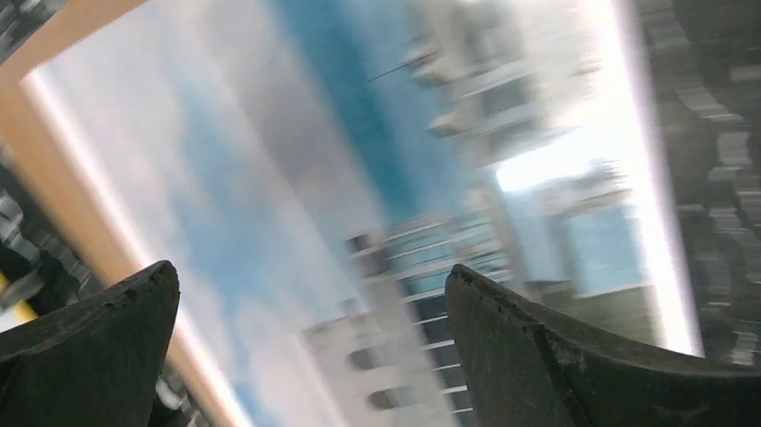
the pane @ (430,307) side relative to gripper (left/right) = right
the pane @ (430,307) offset from the gripper tips along pointing direction (centimetres) = 4.6
